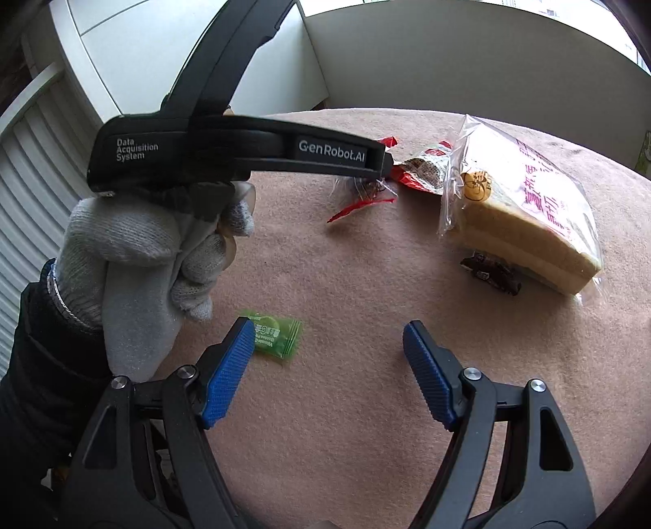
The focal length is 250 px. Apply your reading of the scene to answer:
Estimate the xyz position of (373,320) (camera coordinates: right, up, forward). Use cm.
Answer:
(2.6, -3.5, 13.4)

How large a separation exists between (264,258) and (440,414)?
15.6 centimetres

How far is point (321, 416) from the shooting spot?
4.31 inches

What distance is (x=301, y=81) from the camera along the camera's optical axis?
2.082 ft

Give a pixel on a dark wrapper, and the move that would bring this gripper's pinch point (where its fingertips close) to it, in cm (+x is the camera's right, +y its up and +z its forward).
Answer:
(492, 277), offset (9.4, 2.5, -0.8)

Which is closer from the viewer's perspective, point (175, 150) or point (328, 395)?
point (175, 150)

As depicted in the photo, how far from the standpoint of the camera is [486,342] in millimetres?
107

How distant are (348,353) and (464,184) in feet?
0.338

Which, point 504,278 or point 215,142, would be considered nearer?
point 215,142

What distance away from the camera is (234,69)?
6.8 cm

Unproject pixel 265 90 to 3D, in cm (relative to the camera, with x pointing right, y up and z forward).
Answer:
(-16.5, 44.4, 54.8)

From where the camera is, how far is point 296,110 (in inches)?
26.21

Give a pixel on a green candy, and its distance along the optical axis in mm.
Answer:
(275, 334), 140 mm

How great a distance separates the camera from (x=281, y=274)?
0.172 metres

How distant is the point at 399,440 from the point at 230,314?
0.132m

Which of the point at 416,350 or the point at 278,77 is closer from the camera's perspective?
the point at 416,350

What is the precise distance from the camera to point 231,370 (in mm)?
85

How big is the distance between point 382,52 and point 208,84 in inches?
29.16

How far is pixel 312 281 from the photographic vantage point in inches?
6.33
